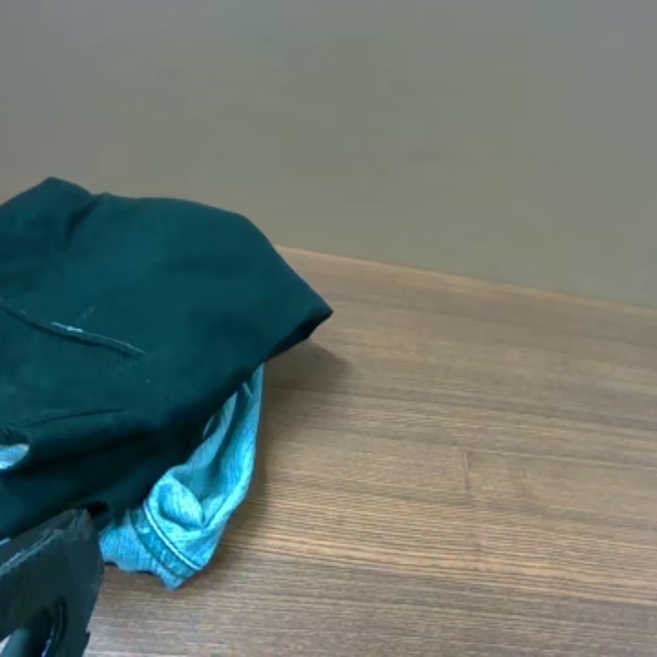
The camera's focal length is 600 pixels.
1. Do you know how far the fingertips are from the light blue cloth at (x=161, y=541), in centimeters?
19.5
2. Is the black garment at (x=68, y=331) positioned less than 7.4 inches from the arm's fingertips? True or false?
False.
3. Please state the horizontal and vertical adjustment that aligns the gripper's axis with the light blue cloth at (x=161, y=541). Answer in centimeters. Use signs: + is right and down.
(-9.8, 12.1)
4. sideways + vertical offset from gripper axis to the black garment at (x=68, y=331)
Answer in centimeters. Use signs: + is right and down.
(-17.8, 7.2)
